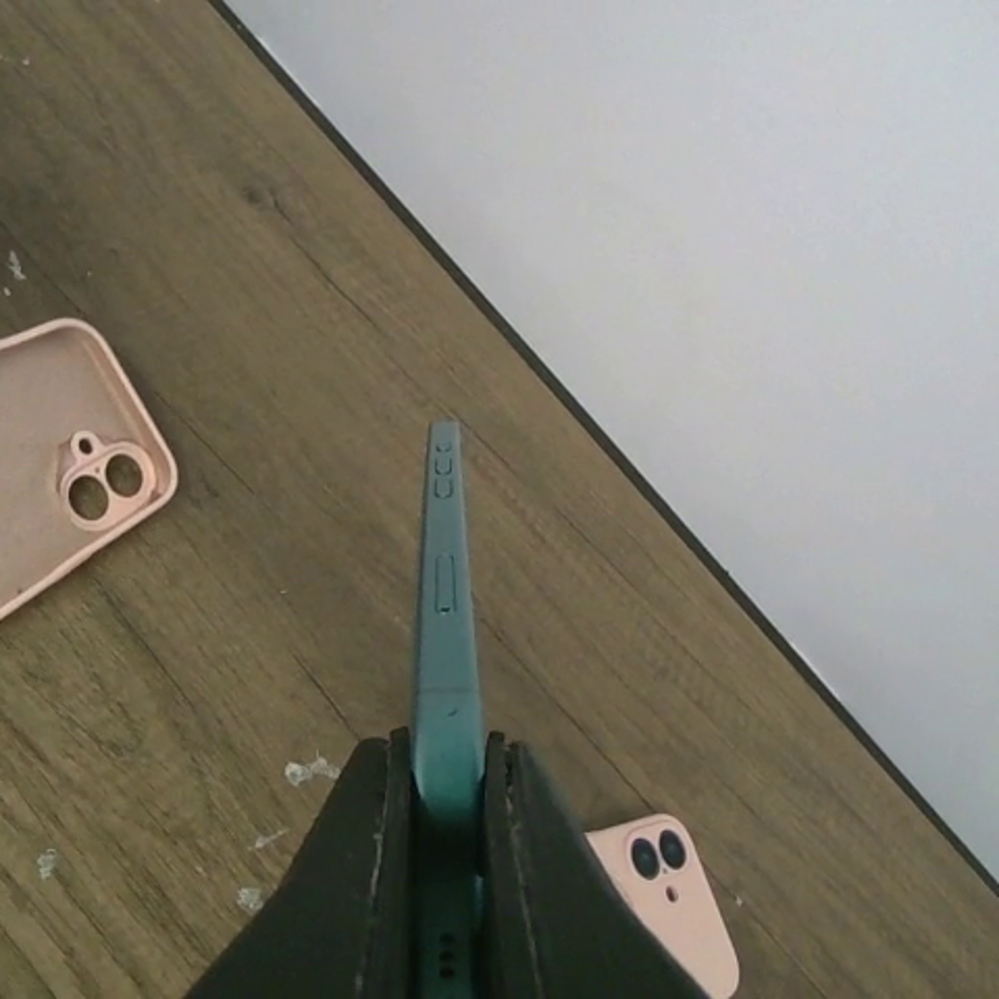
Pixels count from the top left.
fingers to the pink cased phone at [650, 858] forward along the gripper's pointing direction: 0.178m
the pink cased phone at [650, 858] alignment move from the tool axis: 0.082m to the right, 0.214m down
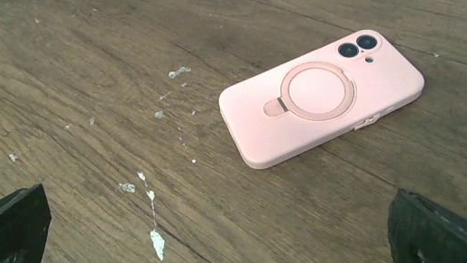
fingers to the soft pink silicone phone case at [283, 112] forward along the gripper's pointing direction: 0.168m
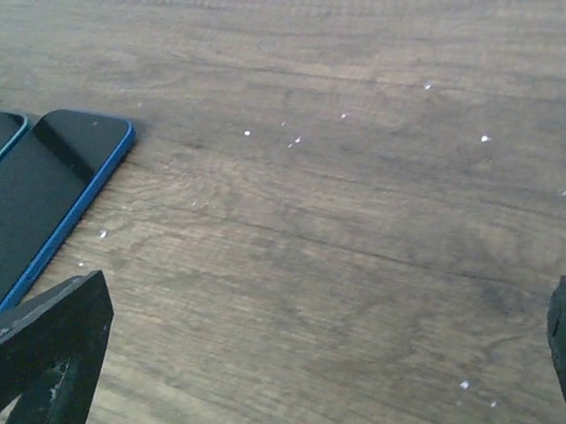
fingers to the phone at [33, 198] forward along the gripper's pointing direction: 0.141m
